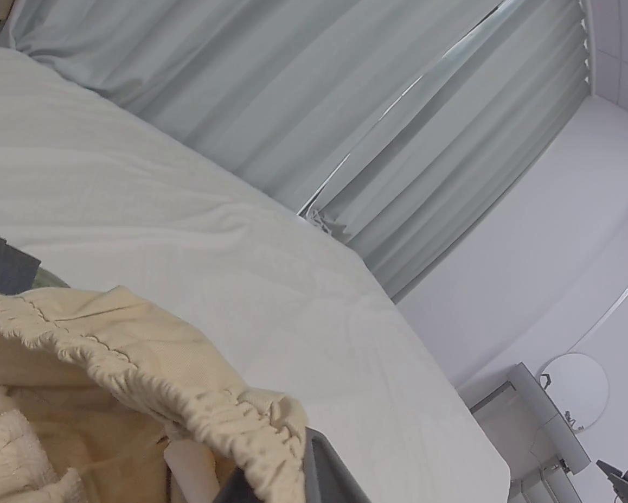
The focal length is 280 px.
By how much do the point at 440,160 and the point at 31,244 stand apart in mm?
1829

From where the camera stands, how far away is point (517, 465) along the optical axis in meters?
1.754

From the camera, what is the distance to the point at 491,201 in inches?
79.70

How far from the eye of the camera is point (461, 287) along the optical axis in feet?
6.974

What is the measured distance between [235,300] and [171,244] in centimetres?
13.9

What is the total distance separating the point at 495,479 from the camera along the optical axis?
66.0cm

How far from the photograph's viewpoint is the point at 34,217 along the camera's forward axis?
0.238m

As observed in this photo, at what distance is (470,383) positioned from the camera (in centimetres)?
208.7

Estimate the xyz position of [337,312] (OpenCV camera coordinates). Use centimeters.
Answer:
(6.3, 16.2, 74.5)

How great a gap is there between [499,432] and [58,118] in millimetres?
3277

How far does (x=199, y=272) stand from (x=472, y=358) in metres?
2.303

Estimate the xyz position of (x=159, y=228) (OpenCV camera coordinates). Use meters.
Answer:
(-0.254, -0.043, 0.426)

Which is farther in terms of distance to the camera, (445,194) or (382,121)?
(445,194)

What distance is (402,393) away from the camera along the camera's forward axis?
0.638 m

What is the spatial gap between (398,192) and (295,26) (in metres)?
1.029

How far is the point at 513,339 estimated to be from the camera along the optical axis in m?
1.900

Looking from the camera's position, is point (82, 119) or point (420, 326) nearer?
point (82, 119)

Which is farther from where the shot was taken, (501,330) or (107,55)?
(501,330)

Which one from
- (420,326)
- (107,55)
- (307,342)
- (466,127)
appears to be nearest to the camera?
(307,342)

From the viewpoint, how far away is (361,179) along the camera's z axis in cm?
147.2

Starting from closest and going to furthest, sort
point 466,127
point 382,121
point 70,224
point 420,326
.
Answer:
point 70,224 < point 382,121 < point 466,127 < point 420,326

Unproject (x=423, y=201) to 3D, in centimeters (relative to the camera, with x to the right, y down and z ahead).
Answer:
(71.5, -33.5, 179.1)

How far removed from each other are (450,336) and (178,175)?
7.291 feet
